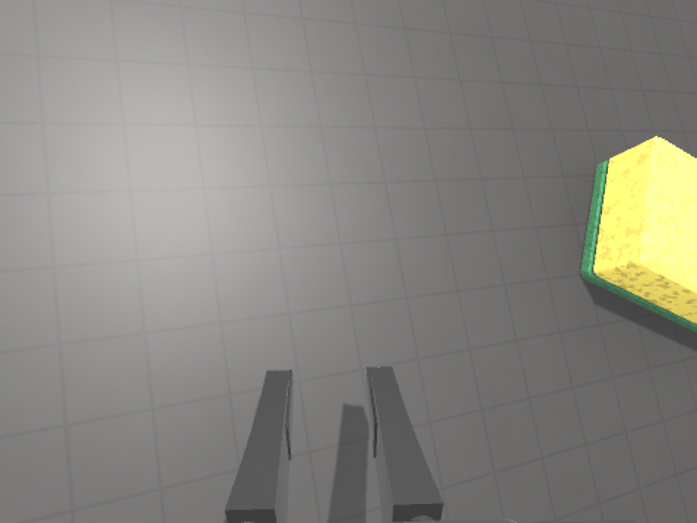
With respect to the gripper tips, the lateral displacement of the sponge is 13.4 cm to the right.
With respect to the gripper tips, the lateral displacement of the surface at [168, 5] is 5.9 cm to the left.
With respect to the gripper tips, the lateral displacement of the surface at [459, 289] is 5.6 cm to the right.
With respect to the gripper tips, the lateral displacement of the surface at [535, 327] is 9.2 cm to the right.
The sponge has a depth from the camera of 18.5 cm.
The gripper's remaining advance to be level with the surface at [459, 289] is 5.4 cm.
